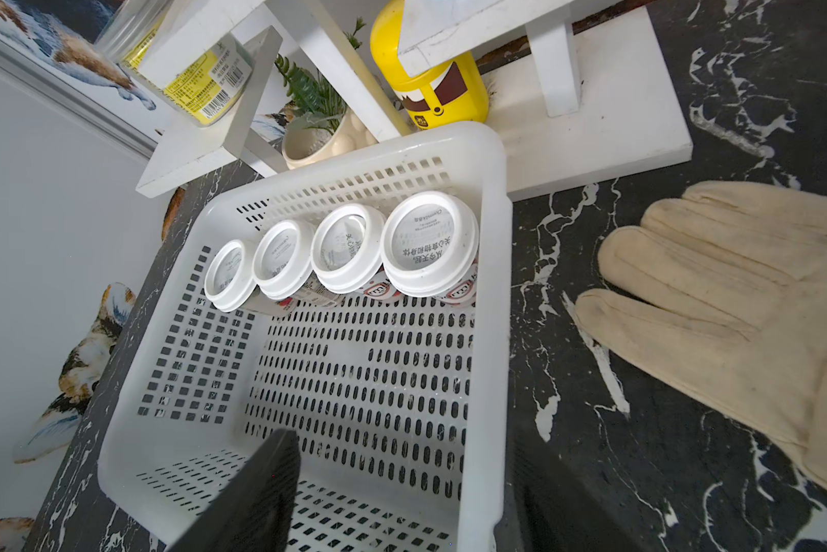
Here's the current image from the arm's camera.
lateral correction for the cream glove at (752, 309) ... right
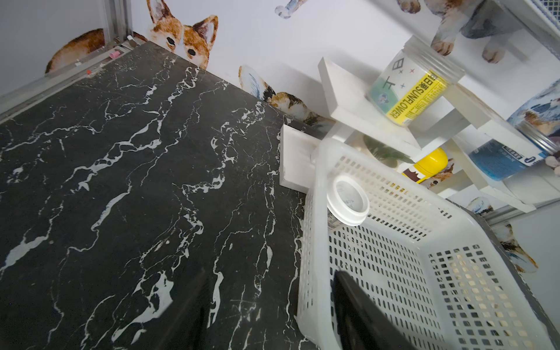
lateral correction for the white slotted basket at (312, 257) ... right
